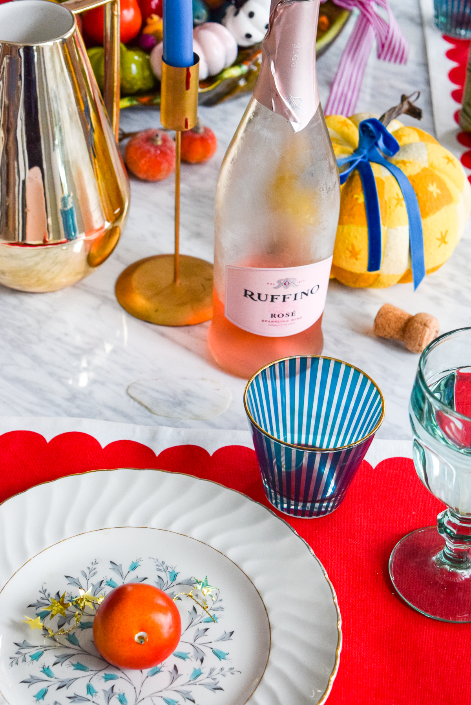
the gold star garland near (x=61, y=611) distance from the red faux tomato near (x=136, y=627):
2.2 inches
the gold candle holder estimated length:
8.5 inches
the blue and white striped tumbler near (x=311, y=429) measured width:
3.2 inches
width across the gold candle holder:
2.8 inches
the red faux tomato near (x=136, y=627) grasp width:
1.9 inches
